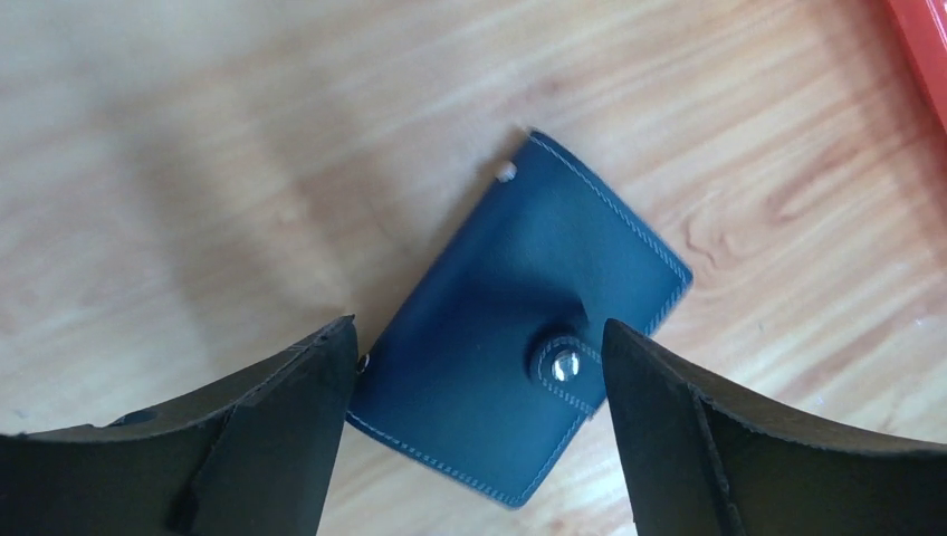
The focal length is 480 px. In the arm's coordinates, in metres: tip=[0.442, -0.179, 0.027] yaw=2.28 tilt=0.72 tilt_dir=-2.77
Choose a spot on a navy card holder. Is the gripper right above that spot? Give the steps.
Navy card holder: pixel (478, 395)
Where the gripper would land: (474, 325)
Offset right in the picture ~ 0.001 m
Offset up in the picture ~ -0.023 m
Picture right, in the arm's axes = (cos(yaw), sin(yaw)) = (cos(2.28), sin(2.28)) = (-0.651, 0.759)
Picture up, in the arm's axes = (-sin(yaw), cos(yaw)) = (-0.759, -0.651)
Move = offset right * picture right + offset up * picture up = 0.001 * (-0.651, 0.759) + (-0.023) * (-0.759, -0.651) = (0.017, 0.016) m
New position = tip + move = (0.442, -0.179) + (0.017, 0.016) = (0.459, -0.163) m
Length of the move = sqrt(0.017**2 + 0.016**2) = 0.023 m
Lined up (within 0.02 m)? 0.023 >= 0.02, so no
